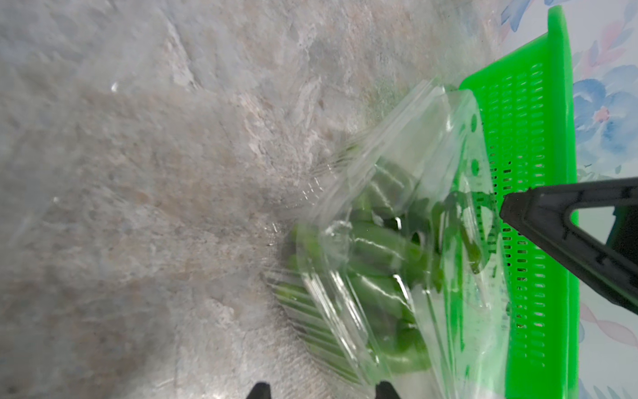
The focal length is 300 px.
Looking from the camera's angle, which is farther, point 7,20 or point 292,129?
point 292,129

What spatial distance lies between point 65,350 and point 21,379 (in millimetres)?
10

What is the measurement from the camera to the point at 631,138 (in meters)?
0.485

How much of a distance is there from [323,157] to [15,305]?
135mm

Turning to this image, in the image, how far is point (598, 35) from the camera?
1.701 feet

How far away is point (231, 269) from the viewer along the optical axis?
0.126 meters

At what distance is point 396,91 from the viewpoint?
245 millimetres

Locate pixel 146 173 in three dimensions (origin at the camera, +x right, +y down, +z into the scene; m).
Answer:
(-0.059, -0.008, 0.105)

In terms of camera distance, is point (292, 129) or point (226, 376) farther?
point (292, 129)

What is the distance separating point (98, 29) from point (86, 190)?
4.8 cm

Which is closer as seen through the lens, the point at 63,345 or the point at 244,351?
the point at 63,345

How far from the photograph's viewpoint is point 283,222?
0.148m

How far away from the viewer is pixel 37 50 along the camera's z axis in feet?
0.288

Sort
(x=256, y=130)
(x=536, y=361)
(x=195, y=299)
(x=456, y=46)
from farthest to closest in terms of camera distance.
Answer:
(x=456, y=46)
(x=536, y=361)
(x=256, y=130)
(x=195, y=299)

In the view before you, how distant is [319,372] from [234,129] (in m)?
0.124

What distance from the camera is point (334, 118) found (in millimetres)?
183

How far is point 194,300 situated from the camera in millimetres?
113

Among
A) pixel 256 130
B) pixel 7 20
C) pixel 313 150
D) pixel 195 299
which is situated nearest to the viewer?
pixel 7 20

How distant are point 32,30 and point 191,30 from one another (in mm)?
49

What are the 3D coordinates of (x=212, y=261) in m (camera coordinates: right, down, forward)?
(-0.042, 0.024, 0.120)

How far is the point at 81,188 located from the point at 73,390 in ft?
0.181

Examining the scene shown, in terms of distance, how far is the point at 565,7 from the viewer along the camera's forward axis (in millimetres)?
549

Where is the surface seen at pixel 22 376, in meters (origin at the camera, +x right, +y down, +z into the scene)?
(-0.078, 0.044, 0.078)
